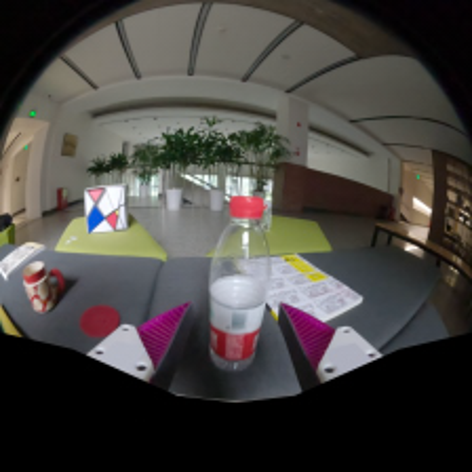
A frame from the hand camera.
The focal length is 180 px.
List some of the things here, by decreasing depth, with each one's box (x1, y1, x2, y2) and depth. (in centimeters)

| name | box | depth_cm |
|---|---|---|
| green potted plant | [131, 143, 160, 196] | 498.9 |
| green potted plant | [107, 152, 129, 183] | 468.7 |
| green potted plant | [86, 156, 110, 185] | 441.6 |
| green potted plant | [232, 122, 291, 198] | 351.2 |
| green potted plant | [200, 118, 236, 211] | 341.5 |
| green potted plant | [158, 126, 202, 211] | 311.3 |
| colorful geometric box | [84, 185, 129, 234] | 67.9 |
| white and yellow paper | [244, 255, 362, 322] | 44.7 |
| red round coaster | [80, 306, 120, 337] | 24.0 |
| clear plastic bottle | [209, 196, 270, 371] | 17.0 |

